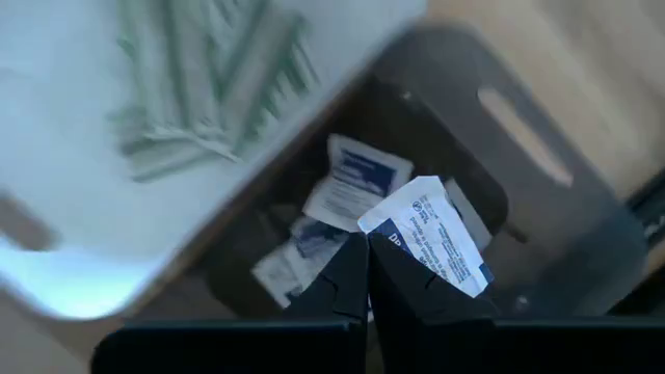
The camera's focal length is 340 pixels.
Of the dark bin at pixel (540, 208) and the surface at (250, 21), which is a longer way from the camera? the dark bin at pixel (540, 208)
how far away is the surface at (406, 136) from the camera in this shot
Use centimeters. 20 cm
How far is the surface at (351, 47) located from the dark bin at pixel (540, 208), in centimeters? 15 cm
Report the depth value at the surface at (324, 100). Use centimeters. 19 cm
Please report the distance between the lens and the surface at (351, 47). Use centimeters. 18 cm
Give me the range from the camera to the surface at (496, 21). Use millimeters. 185 mm
